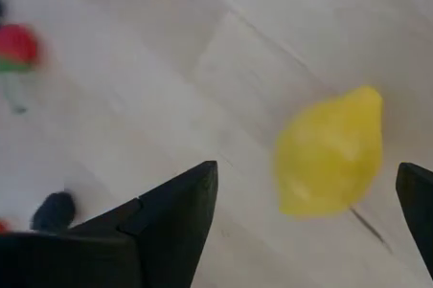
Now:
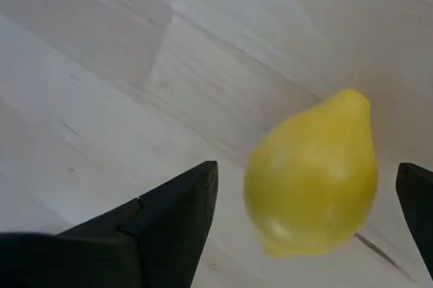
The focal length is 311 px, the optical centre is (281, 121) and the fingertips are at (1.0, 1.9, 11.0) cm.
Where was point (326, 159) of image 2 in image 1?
[341, 141]
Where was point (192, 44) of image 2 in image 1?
[240, 37]
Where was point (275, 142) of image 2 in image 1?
[299, 123]
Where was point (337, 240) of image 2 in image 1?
[341, 205]
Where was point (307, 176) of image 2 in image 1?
[324, 153]
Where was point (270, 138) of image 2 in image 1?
[296, 120]
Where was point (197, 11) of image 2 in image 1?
[249, 11]
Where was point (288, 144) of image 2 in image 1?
[311, 127]
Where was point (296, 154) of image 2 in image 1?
[316, 135]
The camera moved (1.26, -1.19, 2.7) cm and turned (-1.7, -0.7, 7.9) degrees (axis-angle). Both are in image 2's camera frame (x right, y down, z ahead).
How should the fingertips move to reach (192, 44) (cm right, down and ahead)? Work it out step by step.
Same point in image 1: (240, 37)
Lens distortion: small
With the camera's turn undone = (240, 37) rotated by (1.7, 0.7, -7.9) degrees = (232, 33)
Shift in x = 232 - 192 = 40 px
Pixels from centre = 232 - 281 = -49 px
Depth = (focal length × move right - pixels from centre × move ahead) / shift = (311 × 1.26 - (-49) × 2.7) / 40 = (391.86 - (-132.3)) / 40 = 524.16 / 40 = 13.1 cm
Right of the camera = (x - centre x) × depth / focal length = (192 - 281) × 13.1 / 311 = -3.7 cm
Down from the camera = (y - centre y) × depth / focal length = (44 - 121) × 13.1 / 311 = -3.2 cm
From the fingertips = (right, down, depth) - fingertips = (-3.7, -3.2, 13.1) - (1.0, 1.9, 11.0) = (-4.7, -5.1, 2.1) cm
Is that point where the fingertips would close? no
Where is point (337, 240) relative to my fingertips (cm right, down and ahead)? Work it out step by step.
Same point in image 1: (341, 205)
Lens distortion: small
With the camera's turn undone = (341, 205) rotated by (1.7, 0.7, -7.9) degrees = (355, 186)
Shift in y = 186 - 240 = -54 px
Pixels from centre = 186 - 121 = 65 px
Depth = (focal length × move down - pixels from centre × move ahead) / shift = (311 × (-1.19) - 65 × 2.7) / (-54) = (-370.09 - 175.5) / (-54) = -545.59 / (-54) = 10.1 cm
Right of the camera = (x - centre x) × depth / focal length = (337 - 281) × 10.1 / 311 = 1.8 cm
Down from the camera = (y - centre y) × depth / focal length = (240 - 121) × 10.1 / 311 = 3.9 cm
From the fingertips = (right, down, depth) - fingertips = (1.8, 3.9, 10.1) - (1.0, 1.9, 11.0) = (0.8, 2.0, -0.9) cm
Is that point where the fingertips would close? maybe
